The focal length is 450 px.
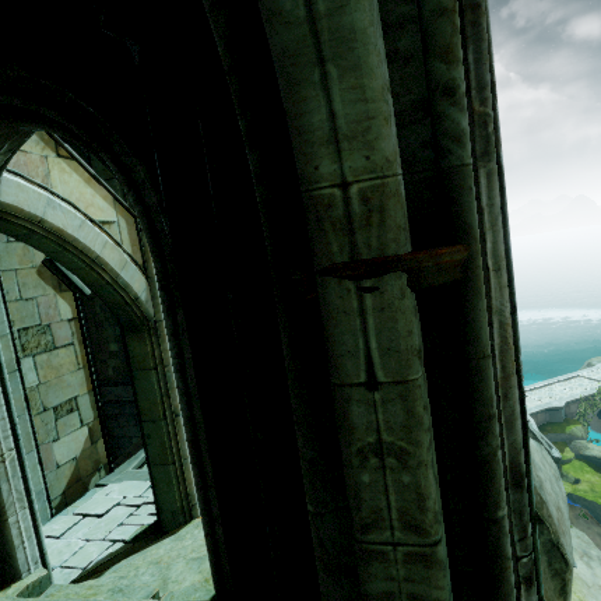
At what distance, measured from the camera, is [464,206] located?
1359mm

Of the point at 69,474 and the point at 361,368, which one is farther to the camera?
the point at 69,474

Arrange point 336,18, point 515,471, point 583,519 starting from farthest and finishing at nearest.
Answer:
1. point 583,519
2. point 515,471
3. point 336,18

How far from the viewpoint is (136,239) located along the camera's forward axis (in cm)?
810

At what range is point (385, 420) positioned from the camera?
4.59 feet

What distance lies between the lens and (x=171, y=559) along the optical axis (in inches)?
262

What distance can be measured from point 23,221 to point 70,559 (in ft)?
21.4

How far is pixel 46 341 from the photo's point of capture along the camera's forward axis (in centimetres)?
1113

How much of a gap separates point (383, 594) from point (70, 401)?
38.7ft

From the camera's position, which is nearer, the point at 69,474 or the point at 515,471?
the point at 515,471

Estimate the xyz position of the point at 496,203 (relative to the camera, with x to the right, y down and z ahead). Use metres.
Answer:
(0.72, -0.35, 1.58)

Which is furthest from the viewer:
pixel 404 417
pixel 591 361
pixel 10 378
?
pixel 591 361

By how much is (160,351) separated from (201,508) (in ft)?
16.1

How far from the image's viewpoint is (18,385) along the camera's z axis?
10.3 meters

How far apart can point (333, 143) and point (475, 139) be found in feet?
1.92

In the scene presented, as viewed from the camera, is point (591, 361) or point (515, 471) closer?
point (515, 471)

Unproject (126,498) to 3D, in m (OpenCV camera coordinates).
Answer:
(-4.02, 4.62, 10.80)

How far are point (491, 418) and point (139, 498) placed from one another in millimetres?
11046

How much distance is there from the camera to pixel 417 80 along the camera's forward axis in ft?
4.34

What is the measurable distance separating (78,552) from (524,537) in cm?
972

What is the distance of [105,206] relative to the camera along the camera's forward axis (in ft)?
24.6

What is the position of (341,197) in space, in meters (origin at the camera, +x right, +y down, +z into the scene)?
(0.13, -0.30, 1.32)

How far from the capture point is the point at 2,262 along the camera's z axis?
33.8 ft
